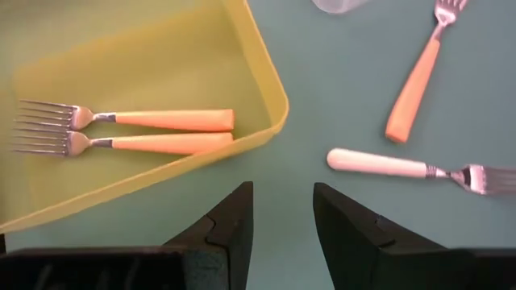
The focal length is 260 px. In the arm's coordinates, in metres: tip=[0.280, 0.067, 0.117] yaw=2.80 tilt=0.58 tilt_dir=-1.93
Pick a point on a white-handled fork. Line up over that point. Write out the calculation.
White-handled fork: pixel (379, 163)
Spot straight below the gripper: (271, 200)
Gap right in the picture ≈ 0.094 m
Gap up in the picture ≈ 0.030 m
Picture right, in the arm's axes = (cos(yaw), sin(yaw)) = (cos(2.80), sin(2.80)) = (-0.942, 0.335)
Picture up, in the arm's axes = (-sin(yaw), cos(yaw)) = (-0.335, -0.942)
Move = gap right * picture right + gap up * picture up = 0.094 * (-0.942, 0.335) + 0.030 * (-0.335, -0.942) = (-0.099, 0.003) m
Goal = tip + move = (0.280, 0.067) + (-0.099, 0.003) = (0.181, 0.070) m
Distance to move = sqrt((-0.099)^2 + 0.003^2) = 0.099 m
Lined up before the move (within 0.02 m)? 0.099 >= 0.02, so no
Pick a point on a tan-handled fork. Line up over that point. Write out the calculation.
Tan-handled fork: pixel (413, 90)
Spot straight below the gripper: (271, 200)
Gap right in the picture ≈ 0.131 m
Gap up in the picture ≈ 0.097 m
Picture right, in the arm's axes = (cos(yaw), sin(yaw)) = (cos(2.80), sin(2.80)) = (-0.942, 0.335)
Picture up, in the arm's axes = (-sin(yaw), cos(yaw)) = (-0.335, -0.942)
Move = gap right * picture right + gap up * picture up = 0.131 * (-0.942, 0.335) + 0.097 * (-0.335, -0.942) = (-0.156, -0.047) m
Goal = tip + move = (0.280, 0.067) + (-0.156, -0.047) = (0.124, 0.020) m
Distance to move = sqrt((-0.156)^2 + (-0.047)^2) = 0.163 m
Lined up before the move (within 0.02 m)? 0.163 >= 0.02, so no
